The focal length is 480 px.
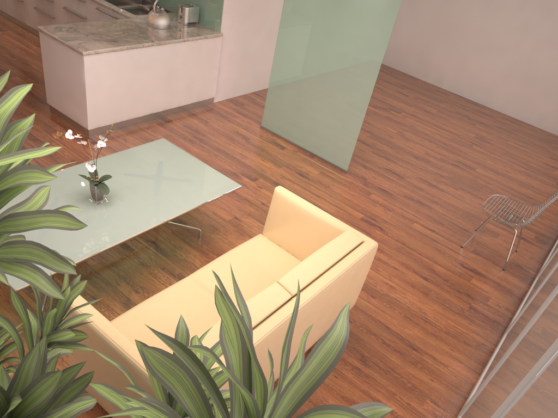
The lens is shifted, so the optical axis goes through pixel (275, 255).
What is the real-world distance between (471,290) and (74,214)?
334 centimetres

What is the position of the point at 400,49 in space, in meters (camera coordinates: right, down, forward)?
(2.36, -3.88, 9.06)

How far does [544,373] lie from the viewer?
1413mm

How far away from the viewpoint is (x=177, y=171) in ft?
12.7

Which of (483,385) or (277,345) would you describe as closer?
(277,345)

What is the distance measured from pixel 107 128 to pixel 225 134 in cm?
135

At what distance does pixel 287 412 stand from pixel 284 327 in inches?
62.0

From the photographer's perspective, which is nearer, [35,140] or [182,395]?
[182,395]

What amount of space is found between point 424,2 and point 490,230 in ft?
17.5

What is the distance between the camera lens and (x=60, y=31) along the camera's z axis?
4837 millimetres

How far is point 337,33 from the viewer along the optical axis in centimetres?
497

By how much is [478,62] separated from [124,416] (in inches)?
330

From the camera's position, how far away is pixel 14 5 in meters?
7.09

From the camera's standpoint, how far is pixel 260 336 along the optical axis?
2.38 meters

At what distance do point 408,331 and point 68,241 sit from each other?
2.55m

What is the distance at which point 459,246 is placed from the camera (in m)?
4.84

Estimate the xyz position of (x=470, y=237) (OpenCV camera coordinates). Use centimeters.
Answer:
(194, -19, 477)

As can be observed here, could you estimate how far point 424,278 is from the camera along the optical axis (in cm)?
432

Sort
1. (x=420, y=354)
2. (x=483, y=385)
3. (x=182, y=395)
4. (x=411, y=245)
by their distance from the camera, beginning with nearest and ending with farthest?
(x=182, y=395) → (x=483, y=385) → (x=420, y=354) → (x=411, y=245)

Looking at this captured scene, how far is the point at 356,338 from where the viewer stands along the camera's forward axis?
142 inches

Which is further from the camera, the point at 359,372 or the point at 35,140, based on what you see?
the point at 35,140

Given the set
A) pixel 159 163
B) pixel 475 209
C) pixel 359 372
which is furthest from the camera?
pixel 475 209

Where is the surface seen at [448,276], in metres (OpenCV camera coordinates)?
(1.59, 0.19, 4.42)
